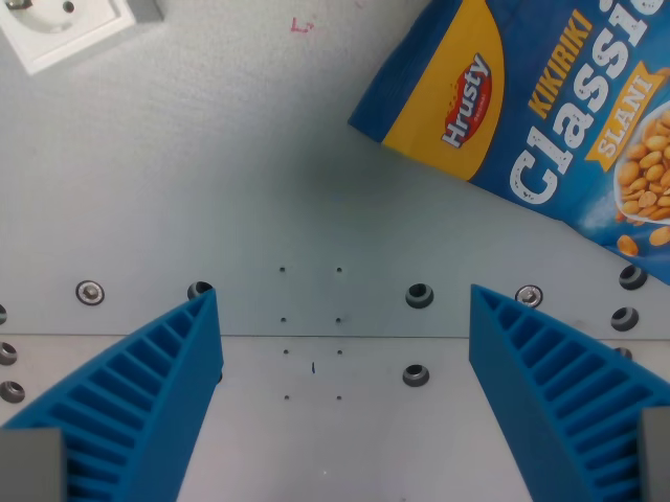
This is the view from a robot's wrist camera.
Question: does the camera sit more than 16 inches from the white power socket
If something is missing from the image, reply "can't see it".
Answer: no

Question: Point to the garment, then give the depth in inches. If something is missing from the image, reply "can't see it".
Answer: can't see it

Question: Where in the image can you see a grey metal table? If something is missing from the image, reply "can't see it".
Answer: x=209, y=178

